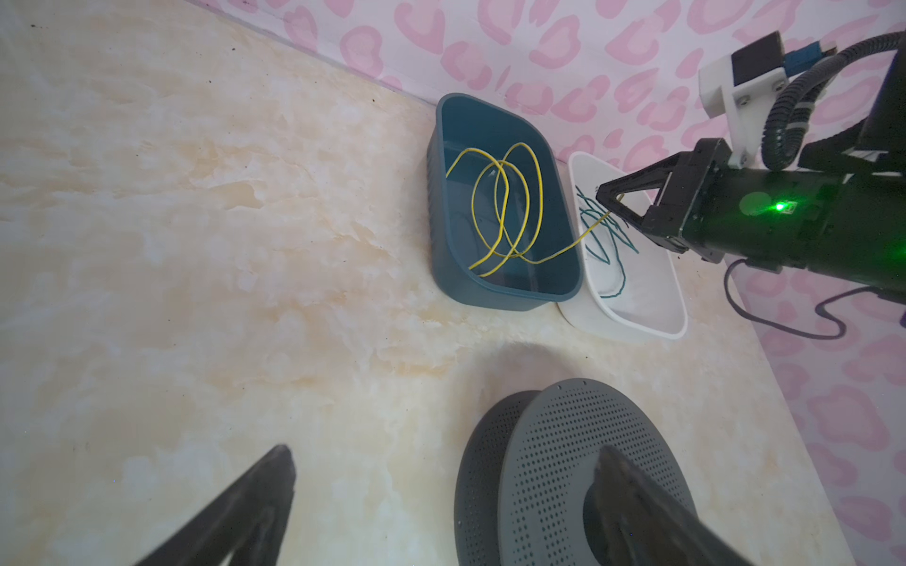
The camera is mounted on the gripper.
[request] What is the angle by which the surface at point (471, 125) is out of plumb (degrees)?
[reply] 8
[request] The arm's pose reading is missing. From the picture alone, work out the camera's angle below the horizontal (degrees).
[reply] 53
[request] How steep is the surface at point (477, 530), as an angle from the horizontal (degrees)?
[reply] 72
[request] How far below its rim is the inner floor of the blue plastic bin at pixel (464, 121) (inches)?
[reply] 2.5
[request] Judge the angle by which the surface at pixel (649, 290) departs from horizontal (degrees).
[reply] 84
